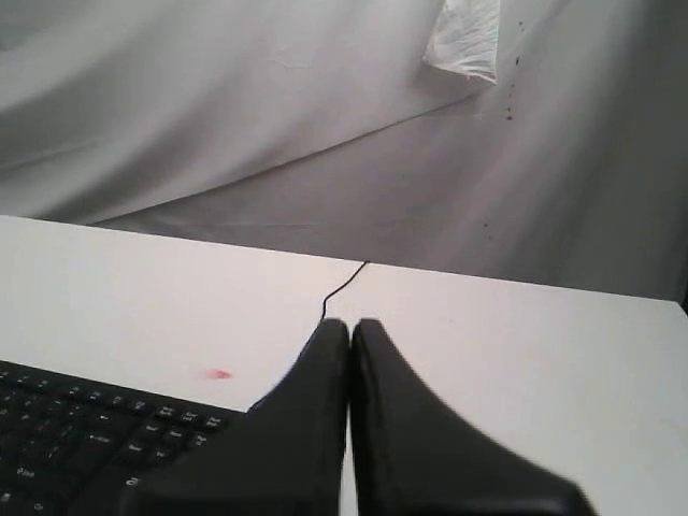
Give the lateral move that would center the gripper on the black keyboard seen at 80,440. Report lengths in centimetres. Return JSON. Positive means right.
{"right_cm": -17.9}

